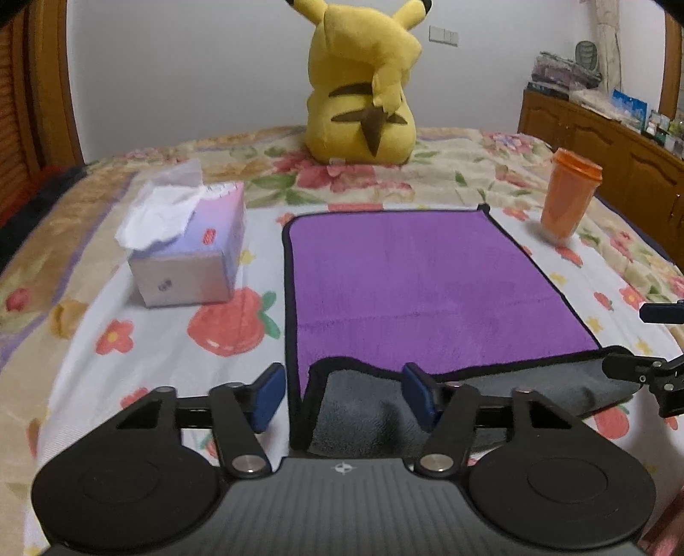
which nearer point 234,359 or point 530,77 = point 234,359
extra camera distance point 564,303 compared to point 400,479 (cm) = 23.2
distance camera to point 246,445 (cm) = 6.6
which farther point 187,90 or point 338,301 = point 187,90
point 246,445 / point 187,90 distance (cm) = 167.8
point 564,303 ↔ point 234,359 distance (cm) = 33.0
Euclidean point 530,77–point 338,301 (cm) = 204.1
